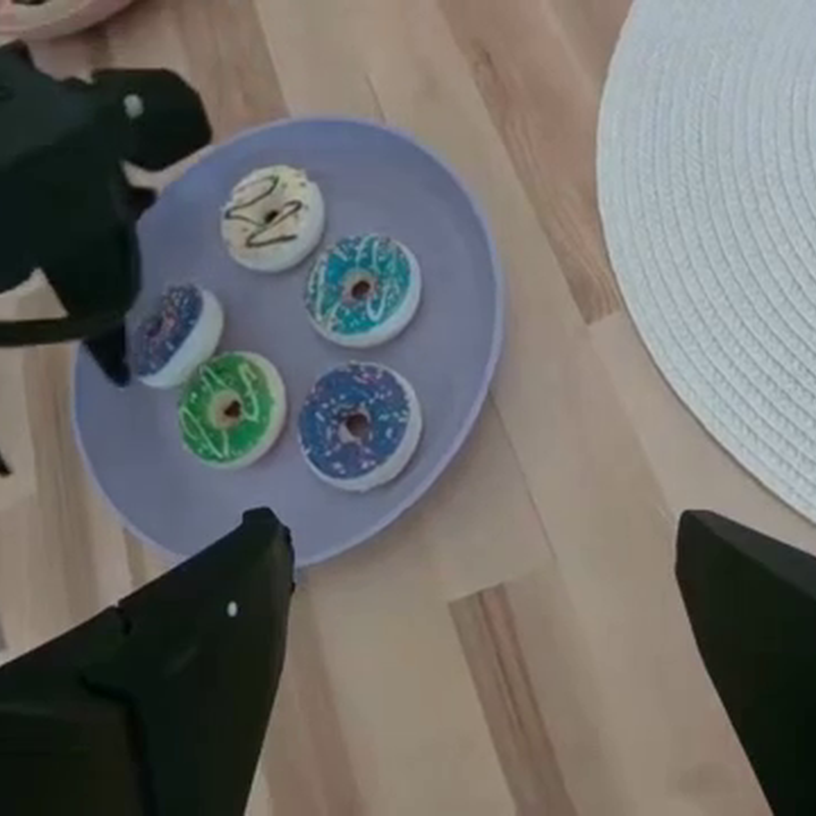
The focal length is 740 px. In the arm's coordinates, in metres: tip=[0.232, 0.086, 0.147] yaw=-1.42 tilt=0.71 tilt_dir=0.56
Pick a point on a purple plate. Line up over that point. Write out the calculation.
Purple plate: pixel (461, 295)
Spot straight below the gripper: (601, 586)
Offset right in the image ≈ -0.047 m
Offset up in the image ≈ 0.112 m
Image right, in the arm's axes = (cos(yaw), sin(yaw)) = (cos(-1.42), sin(-1.42)) = (0.150, -0.989)
Image up, in the arm's axes = (-sin(yaw), cos(yaw)) = (0.989, 0.150)
Move = offset right × image right + offset up × image up = -0.047 × (0.150, -0.989) + 0.112 × (0.989, 0.150) = (0.104, 0.063) m
Goal = tip + move = (0.232, 0.086) + (0.104, 0.063) = (0.336, 0.149) m
Distance to move = √(0.104² + 0.063²) = 0.122 m
Already lined up (within 0.02 m)? 0.122 ≥ 0.02, so no
